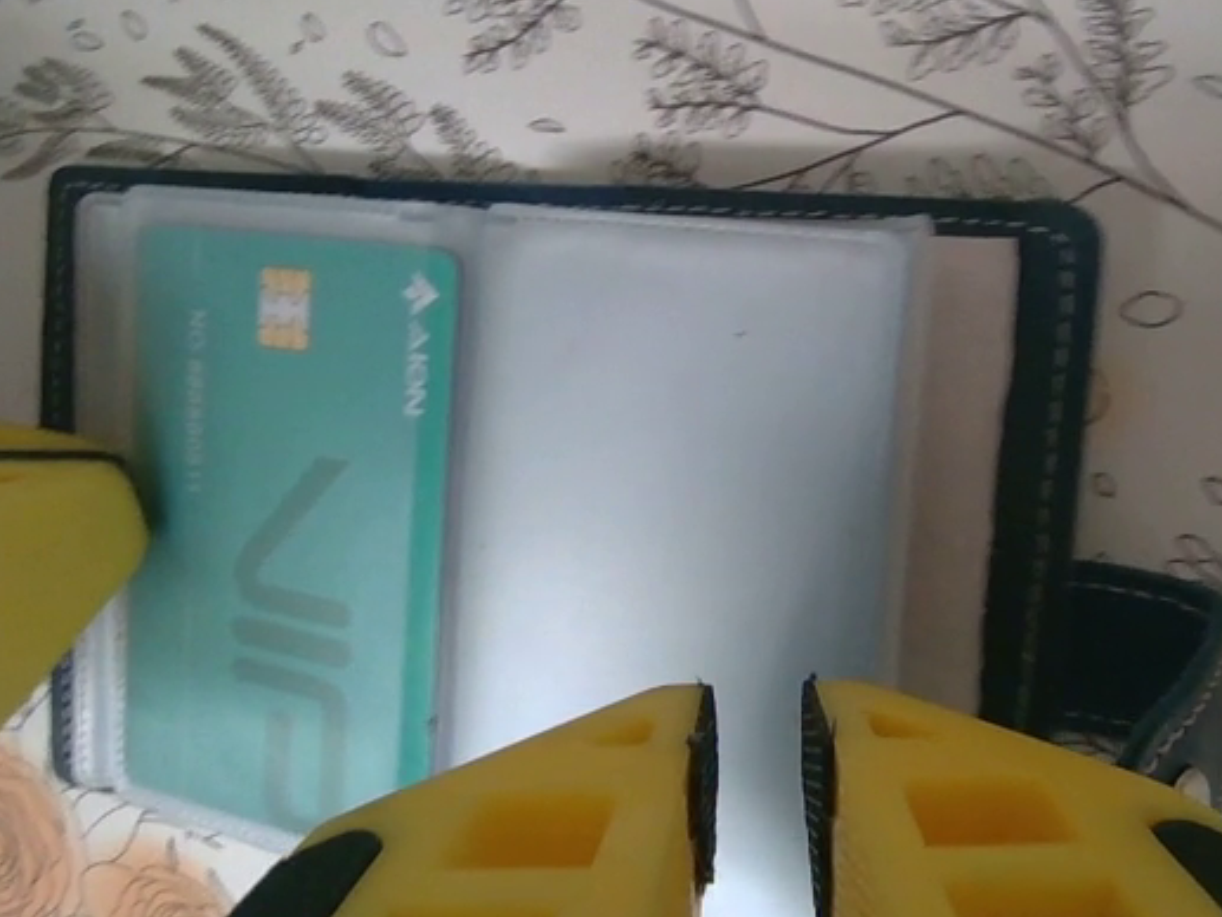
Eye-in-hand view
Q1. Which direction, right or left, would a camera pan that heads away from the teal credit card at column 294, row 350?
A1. right

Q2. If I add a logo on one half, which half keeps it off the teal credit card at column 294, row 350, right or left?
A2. right

